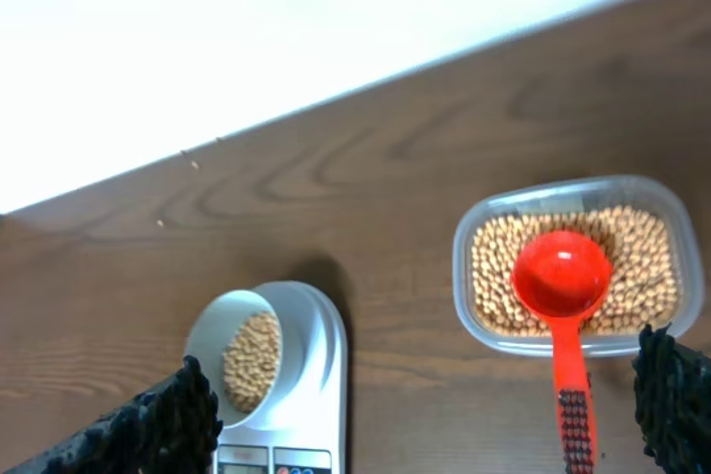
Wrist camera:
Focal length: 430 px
Would you say the bowl at <231, 310> is less than 0.9 meters from the gripper's fingertips? (Y/N)
Answer: Y
Would a move to the left bring the gripper in line with the red spoon? (Y/N)
Answer: N
Please estimate how far the red spoon lies ahead of the gripper tips along its pointing axis.
Answer: Approximately 0.199 meters
